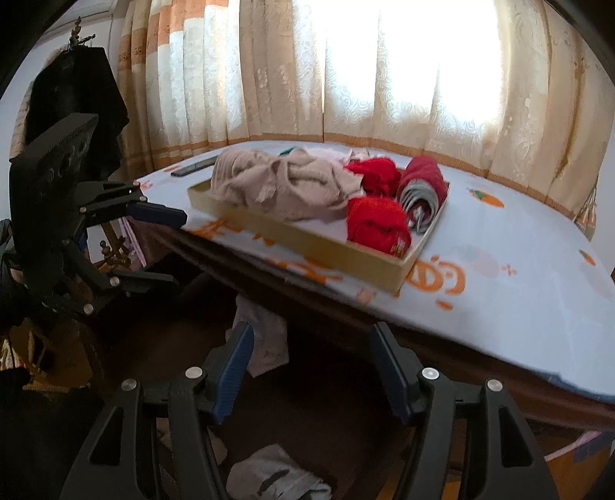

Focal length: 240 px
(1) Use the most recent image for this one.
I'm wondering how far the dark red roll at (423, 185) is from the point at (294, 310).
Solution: 18.4 cm
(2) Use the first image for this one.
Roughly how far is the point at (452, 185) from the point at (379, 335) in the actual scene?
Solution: 44.5 cm
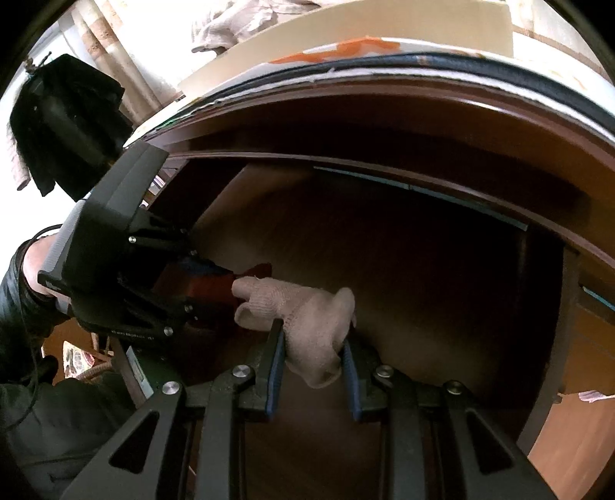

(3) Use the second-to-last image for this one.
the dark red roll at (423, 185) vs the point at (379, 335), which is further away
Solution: the dark red roll at (423, 185)
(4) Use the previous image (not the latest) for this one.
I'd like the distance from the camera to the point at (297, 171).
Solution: 22.9 cm
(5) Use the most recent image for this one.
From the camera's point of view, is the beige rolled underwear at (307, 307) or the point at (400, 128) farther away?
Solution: the beige rolled underwear at (307, 307)
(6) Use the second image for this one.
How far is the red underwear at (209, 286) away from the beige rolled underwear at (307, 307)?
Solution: 9.3 cm
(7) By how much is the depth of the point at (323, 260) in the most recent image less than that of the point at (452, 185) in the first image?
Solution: 21.5 cm
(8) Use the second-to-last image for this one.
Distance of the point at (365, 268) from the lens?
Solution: 17.9 cm
